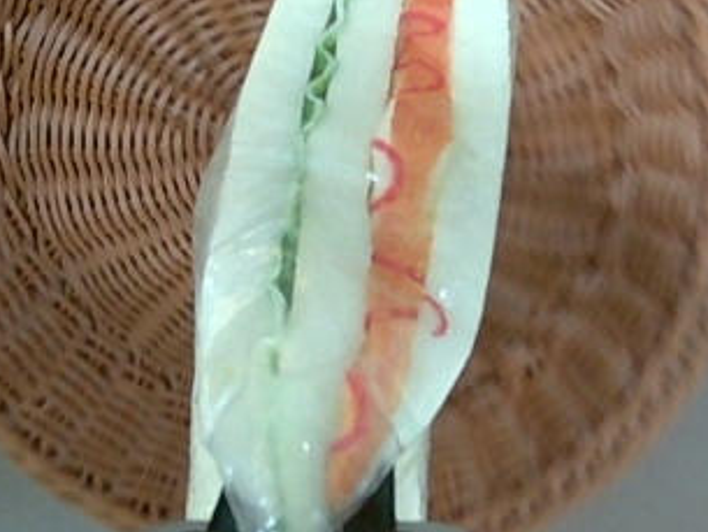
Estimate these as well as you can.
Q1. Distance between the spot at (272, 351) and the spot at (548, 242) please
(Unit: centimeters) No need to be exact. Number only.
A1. 20

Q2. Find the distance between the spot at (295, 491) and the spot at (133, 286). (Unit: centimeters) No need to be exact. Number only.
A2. 23

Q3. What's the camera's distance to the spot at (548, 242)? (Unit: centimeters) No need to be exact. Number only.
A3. 32

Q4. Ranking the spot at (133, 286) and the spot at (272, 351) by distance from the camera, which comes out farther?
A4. spot at (133, 286)

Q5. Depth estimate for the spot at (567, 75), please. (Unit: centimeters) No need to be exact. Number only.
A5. 29

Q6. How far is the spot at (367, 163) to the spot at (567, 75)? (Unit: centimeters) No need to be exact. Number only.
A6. 17

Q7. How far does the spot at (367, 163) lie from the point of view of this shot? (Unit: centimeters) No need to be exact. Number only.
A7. 15

